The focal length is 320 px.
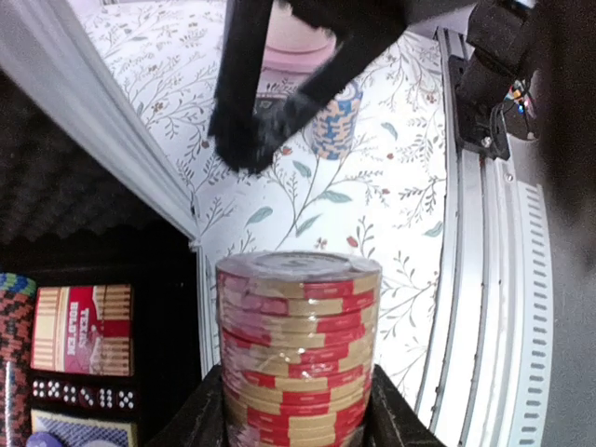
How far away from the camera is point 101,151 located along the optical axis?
0.271 feet

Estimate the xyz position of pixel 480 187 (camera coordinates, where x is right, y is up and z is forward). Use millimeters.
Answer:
(188, 32, 283)

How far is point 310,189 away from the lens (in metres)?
0.275

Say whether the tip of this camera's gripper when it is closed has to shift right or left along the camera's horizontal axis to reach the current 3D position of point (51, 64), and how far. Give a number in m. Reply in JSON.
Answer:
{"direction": "left", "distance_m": 0.058}

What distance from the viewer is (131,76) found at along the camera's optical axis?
35.8 centimetres

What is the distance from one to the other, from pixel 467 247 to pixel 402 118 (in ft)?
0.519

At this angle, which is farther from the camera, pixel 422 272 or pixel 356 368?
pixel 422 272

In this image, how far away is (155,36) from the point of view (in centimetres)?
41.1

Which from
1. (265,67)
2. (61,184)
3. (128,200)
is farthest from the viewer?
(265,67)

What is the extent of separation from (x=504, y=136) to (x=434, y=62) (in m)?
0.158

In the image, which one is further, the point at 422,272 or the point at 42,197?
the point at 422,272

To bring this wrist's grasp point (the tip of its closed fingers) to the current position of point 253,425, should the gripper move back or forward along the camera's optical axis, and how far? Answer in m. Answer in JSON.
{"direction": "back", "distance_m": 0.033}

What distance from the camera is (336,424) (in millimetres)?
60

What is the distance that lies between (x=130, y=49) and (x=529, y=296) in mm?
592

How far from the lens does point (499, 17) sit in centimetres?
22.9

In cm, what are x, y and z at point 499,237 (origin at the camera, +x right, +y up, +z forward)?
(19.2, -1.7, 25.6)

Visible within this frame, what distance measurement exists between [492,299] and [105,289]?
0.305 m

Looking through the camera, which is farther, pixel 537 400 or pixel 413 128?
pixel 413 128

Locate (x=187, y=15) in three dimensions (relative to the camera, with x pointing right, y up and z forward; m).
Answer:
(-0.184, 0.349, 0.446)

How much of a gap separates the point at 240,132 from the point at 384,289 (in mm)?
186

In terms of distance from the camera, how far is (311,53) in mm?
374

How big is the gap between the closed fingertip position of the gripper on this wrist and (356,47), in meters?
0.111

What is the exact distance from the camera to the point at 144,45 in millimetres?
399

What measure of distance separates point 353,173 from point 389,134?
0.070 meters

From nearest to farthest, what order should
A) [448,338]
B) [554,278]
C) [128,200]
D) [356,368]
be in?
1. [356,368]
2. [128,200]
3. [448,338]
4. [554,278]

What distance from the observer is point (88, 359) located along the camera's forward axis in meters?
0.172

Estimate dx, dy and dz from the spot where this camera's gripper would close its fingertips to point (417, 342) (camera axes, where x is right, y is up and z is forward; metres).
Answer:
(0.091, -0.040, 0.119)
